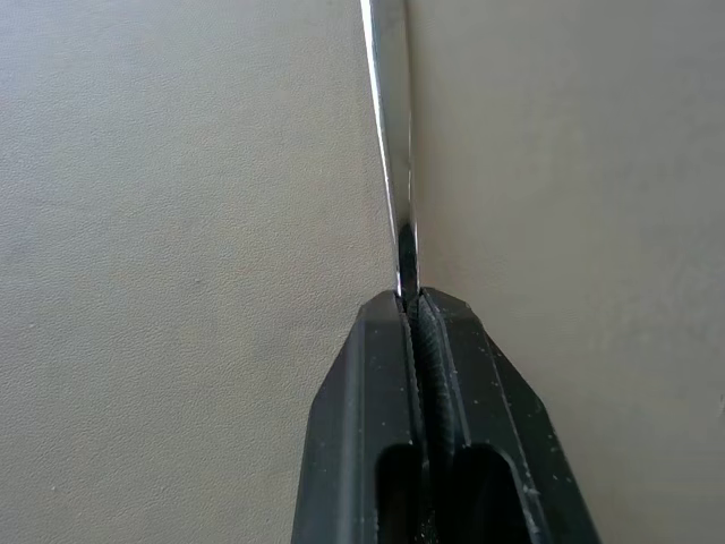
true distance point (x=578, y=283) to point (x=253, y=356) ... 7.2 centimetres
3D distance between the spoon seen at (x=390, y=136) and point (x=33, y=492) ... 10.6 centimetres
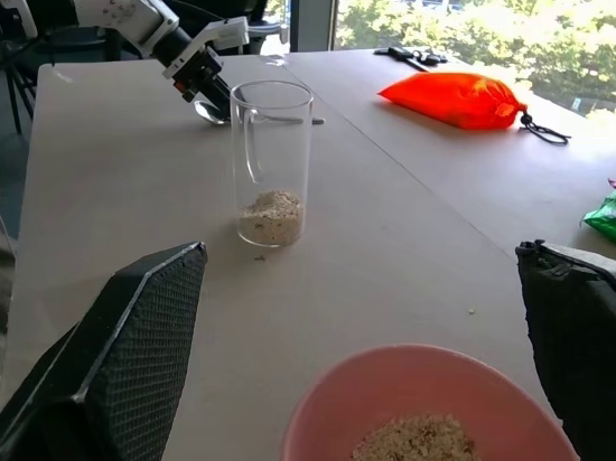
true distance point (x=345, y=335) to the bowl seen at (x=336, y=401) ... 8.1 centimetres
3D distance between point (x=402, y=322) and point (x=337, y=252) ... 8.8 centimetres
